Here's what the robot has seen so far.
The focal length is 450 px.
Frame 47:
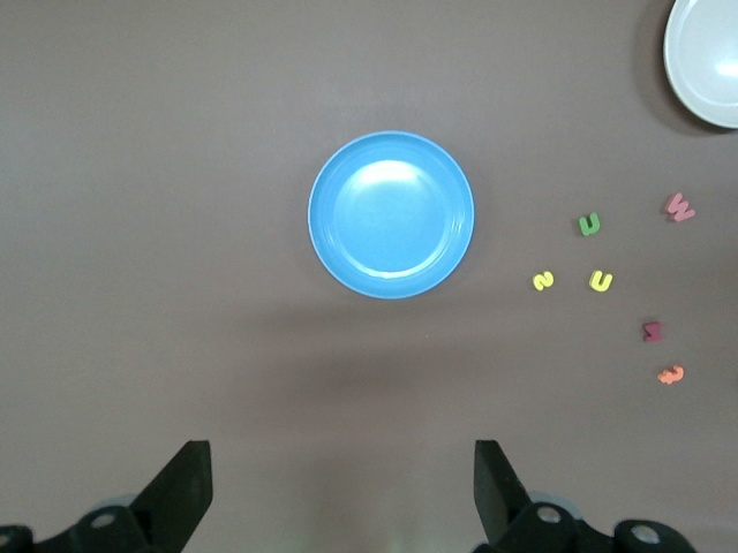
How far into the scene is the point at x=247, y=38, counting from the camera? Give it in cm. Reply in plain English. The distance from the camera to the point at x=247, y=38 is 51.5 centimetres.
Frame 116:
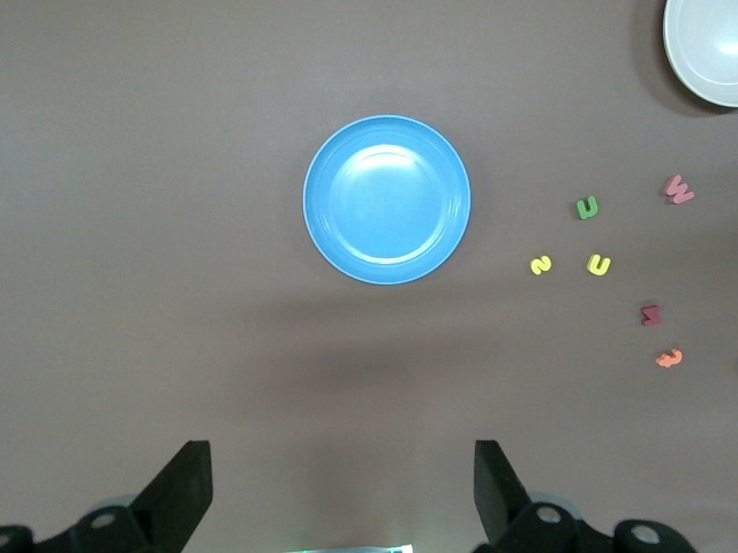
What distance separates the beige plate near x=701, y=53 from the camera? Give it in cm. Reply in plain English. The camera's distance to the beige plate near x=701, y=53 comes out to 50.9 centimetres.
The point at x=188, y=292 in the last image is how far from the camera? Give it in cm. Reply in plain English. The point at x=188, y=292 in the last image is at a depth of 57.2 centimetres.
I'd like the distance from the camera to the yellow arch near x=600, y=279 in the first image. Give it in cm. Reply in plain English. The distance from the camera to the yellow arch near x=600, y=279 in the first image is 56.8 centimetres.
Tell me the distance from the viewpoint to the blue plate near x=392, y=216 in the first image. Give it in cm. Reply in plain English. Measured from the camera, the blue plate near x=392, y=216 in the first image is 54.9 centimetres away.
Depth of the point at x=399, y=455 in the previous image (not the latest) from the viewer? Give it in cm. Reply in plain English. Along the camera's viewing axis, the point at x=399, y=455 in the previous image (not the latest) is 61.3 centimetres out.
